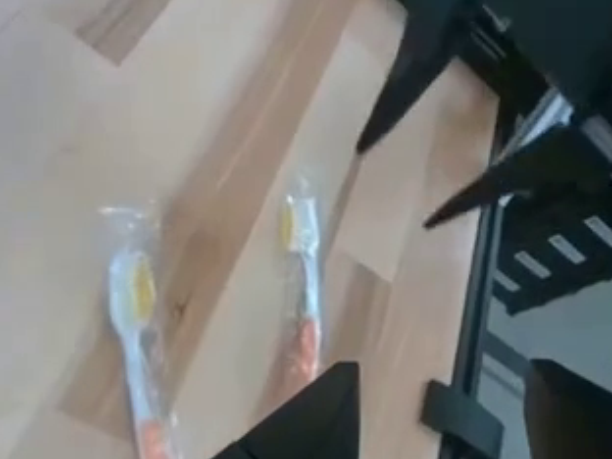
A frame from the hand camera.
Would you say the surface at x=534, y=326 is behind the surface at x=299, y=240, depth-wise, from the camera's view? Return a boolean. True
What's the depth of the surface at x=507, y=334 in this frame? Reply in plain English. It's about 69 inches away.
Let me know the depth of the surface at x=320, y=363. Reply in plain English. It's about 12 inches away.
